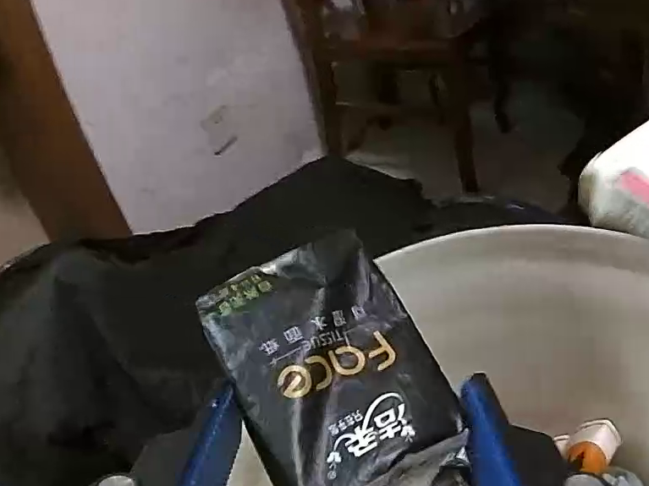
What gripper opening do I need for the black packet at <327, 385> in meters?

I'd put it at 0.044 metres.

